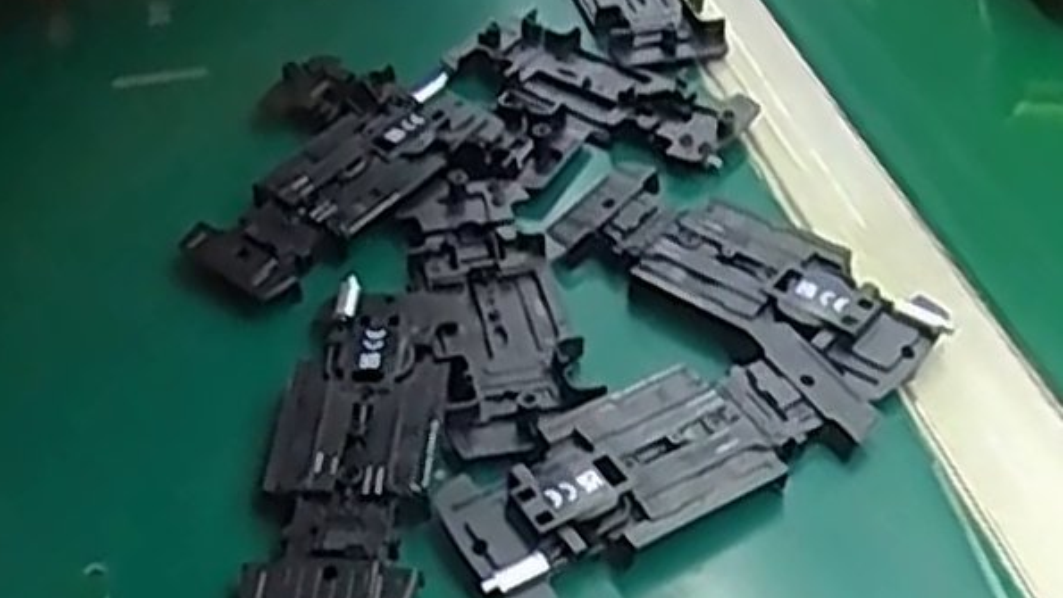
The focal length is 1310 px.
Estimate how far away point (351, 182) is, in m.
0.46
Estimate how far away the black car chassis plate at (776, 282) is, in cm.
42.2
